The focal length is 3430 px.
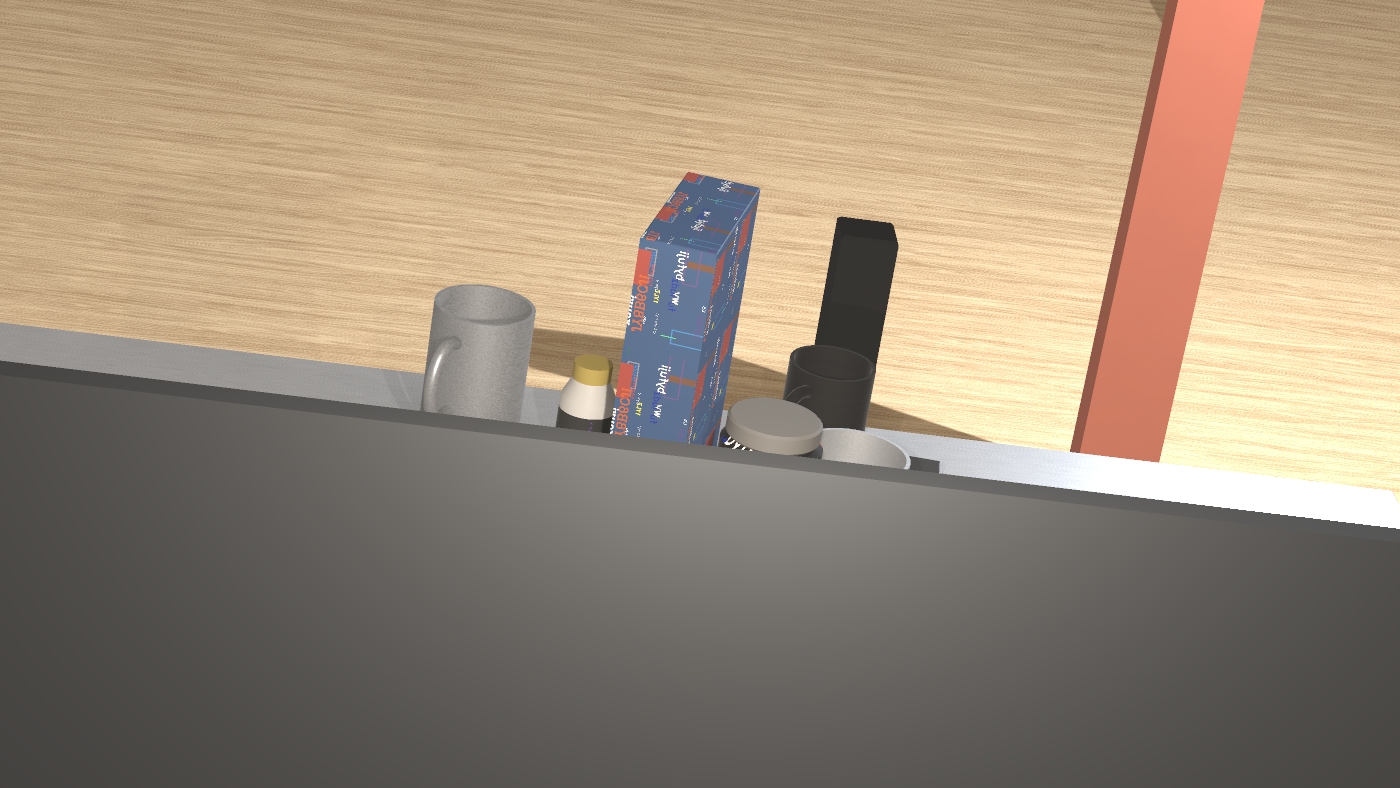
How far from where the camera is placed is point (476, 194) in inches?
196.41

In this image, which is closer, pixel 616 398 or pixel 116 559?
pixel 116 559

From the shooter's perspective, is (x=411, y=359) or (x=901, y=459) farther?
(x=411, y=359)

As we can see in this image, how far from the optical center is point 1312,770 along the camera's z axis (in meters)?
2.131

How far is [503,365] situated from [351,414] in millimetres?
649

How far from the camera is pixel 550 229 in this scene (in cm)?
490.8

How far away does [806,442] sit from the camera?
243.1 centimetres

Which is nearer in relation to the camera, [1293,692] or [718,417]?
[1293,692]

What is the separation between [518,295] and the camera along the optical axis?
2697mm

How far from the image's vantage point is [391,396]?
2740 mm

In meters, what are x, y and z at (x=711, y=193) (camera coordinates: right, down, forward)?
(0.009, -0.153, 2.618)

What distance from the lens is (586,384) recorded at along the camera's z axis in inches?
103.10

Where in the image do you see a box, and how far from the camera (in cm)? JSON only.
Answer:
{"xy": [685, 312], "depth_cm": 252.7}

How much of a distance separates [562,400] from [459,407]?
0.088 m

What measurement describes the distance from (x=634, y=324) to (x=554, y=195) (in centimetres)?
251.0

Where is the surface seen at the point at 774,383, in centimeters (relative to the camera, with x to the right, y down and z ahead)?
(9.8, -1.4, 452.8)

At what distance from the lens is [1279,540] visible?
2063 millimetres

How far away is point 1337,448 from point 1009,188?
3.024ft
